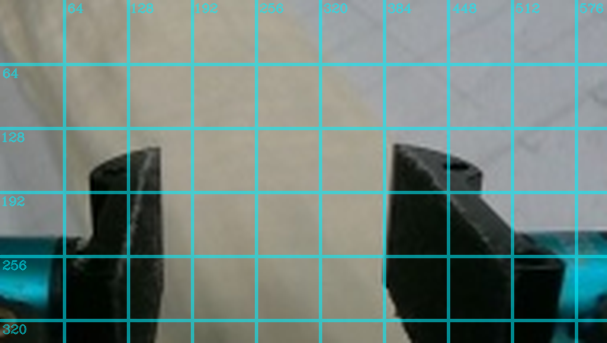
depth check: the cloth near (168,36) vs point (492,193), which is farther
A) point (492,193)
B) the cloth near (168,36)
B
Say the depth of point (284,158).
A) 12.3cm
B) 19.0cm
B
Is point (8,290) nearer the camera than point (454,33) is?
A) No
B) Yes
B
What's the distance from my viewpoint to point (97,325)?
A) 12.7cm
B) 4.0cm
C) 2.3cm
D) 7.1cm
D
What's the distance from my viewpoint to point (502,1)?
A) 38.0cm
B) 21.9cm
B
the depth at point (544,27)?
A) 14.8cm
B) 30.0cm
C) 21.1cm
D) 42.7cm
C
